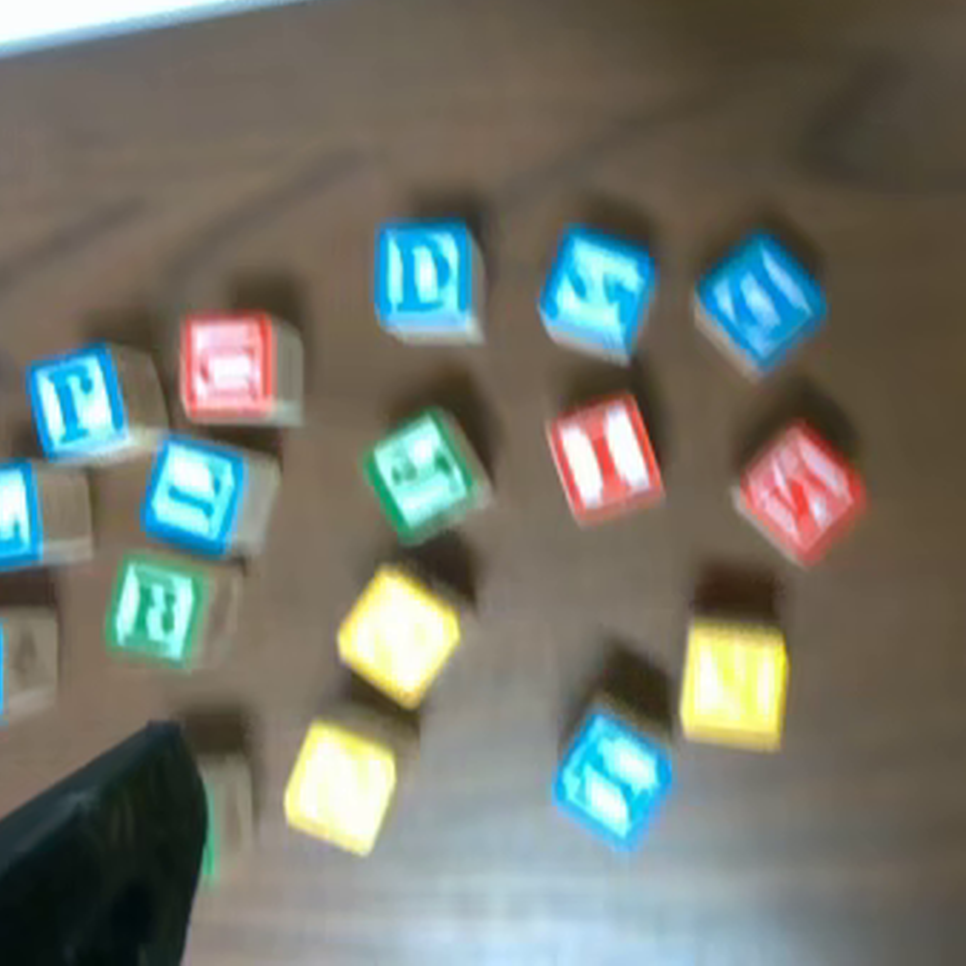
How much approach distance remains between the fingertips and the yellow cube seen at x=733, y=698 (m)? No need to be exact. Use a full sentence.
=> The forward offset of the yellow cube seen at x=733, y=698 from the gripper's fingertips along the approach axis is 0.16 m.
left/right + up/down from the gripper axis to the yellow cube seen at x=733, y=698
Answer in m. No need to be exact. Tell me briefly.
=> Move 0.04 m right and 0.12 m down.
